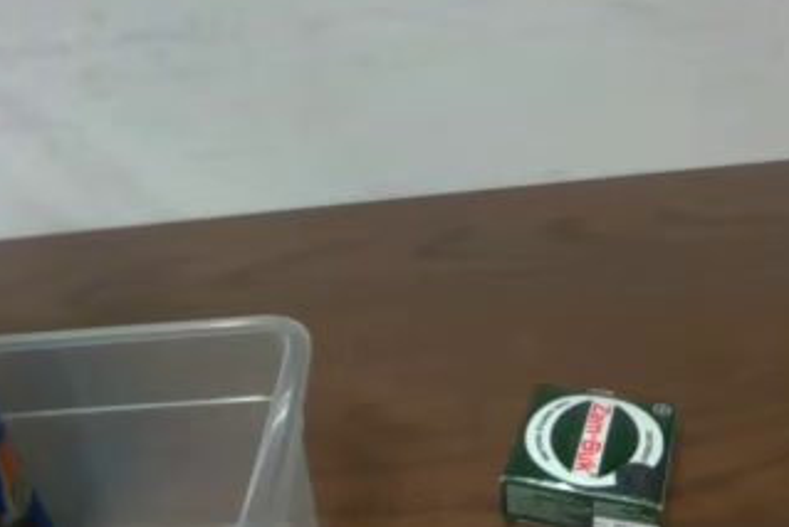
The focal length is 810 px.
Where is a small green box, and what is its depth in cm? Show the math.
Position in the image: (592, 454)
Edges: (516, 447), (666, 478)
Size in the image = sqrt((666 - 516)^2 + (478 - 447)^2) = 153 px
Actual size: about 6.0 cm
Depth = focal length * actual size / size in the image = 810 * 6.0 / 153 = 31.8 cm
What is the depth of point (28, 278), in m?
0.556
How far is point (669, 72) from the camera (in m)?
0.572
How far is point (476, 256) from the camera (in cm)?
52.3
